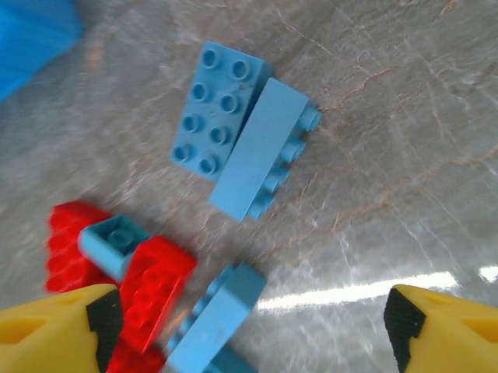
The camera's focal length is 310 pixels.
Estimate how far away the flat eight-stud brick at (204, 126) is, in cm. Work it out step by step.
Real span ~ 6.3 cm
Opposite edges: (184, 167), (241, 52)
Apparent span = sqrt((241 - 184)**2 + (167 - 52)**2) = 128 px
Distance = focal length * real span / apparent span = 310 * 6.3 / 128 = 15.3 cm
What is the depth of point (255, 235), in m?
0.17
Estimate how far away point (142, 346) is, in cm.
18.5
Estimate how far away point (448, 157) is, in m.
0.14
